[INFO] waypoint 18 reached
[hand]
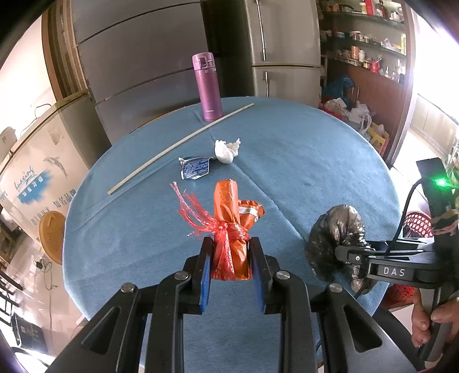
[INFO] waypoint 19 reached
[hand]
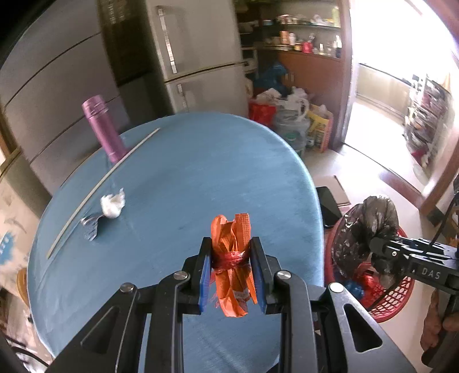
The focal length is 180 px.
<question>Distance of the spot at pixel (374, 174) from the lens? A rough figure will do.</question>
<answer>108 cm</answer>
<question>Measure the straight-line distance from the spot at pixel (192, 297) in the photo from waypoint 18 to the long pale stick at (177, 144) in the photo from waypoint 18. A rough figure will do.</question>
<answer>43 cm</answer>
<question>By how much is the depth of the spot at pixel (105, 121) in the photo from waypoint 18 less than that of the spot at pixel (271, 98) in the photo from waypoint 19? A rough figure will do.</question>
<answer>51 cm</answer>
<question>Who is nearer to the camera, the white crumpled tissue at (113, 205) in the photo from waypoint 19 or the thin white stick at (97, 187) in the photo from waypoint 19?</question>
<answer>the white crumpled tissue</answer>
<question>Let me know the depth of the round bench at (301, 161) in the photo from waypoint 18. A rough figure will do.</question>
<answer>34 cm</answer>
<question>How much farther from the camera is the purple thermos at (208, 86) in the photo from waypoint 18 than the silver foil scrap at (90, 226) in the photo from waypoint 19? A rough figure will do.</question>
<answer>17 cm</answer>
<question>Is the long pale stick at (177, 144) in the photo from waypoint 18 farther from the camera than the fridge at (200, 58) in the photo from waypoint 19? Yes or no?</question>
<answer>no</answer>
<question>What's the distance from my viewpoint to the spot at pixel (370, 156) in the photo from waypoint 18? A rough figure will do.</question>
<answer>33 cm</answer>
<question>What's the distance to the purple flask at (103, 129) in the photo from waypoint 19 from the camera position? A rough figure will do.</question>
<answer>39 cm</answer>
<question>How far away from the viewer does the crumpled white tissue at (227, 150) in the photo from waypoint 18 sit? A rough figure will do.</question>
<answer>34 cm</answer>
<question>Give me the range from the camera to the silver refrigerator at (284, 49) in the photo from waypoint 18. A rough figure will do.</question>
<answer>68 cm</answer>
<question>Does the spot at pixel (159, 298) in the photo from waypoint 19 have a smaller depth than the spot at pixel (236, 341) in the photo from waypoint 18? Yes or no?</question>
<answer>yes</answer>
